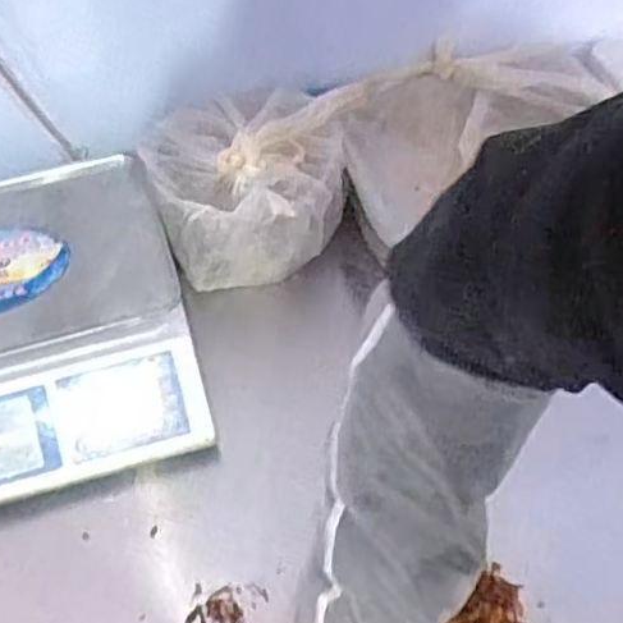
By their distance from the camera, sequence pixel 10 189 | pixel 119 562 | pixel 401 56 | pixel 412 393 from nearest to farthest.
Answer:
pixel 412 393
pixel 119 562
pixel 10 189
pixel 401 56

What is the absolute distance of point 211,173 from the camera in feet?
2.60

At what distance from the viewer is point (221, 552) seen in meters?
0.69

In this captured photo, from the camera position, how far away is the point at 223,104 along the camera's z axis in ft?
2.81

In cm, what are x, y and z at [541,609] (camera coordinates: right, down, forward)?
(17.9, 23.2, 67.4)

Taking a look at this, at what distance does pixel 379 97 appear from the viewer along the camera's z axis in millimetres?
931

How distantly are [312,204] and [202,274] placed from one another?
0.14 metres

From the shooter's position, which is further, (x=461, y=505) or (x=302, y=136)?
(x=302, y=136)

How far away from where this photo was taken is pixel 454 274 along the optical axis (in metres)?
0.40

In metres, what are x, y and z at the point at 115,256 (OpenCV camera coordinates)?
(-0.192, -0.054, 0.761)

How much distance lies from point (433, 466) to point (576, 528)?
29.1 centimetres

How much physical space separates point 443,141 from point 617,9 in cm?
26.9

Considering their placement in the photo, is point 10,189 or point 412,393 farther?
point 10,189

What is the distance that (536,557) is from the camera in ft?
2.26

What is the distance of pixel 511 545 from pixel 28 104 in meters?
0.62

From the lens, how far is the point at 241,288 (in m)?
0.87

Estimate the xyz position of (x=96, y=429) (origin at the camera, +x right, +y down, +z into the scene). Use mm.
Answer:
(-191, 104, 704)

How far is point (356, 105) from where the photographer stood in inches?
34.87

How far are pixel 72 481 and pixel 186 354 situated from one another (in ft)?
0.48

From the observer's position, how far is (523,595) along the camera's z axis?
67.9 cm

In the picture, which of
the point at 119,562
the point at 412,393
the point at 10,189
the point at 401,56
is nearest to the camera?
the point at 412,393

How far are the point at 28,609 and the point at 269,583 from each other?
0.645 feet
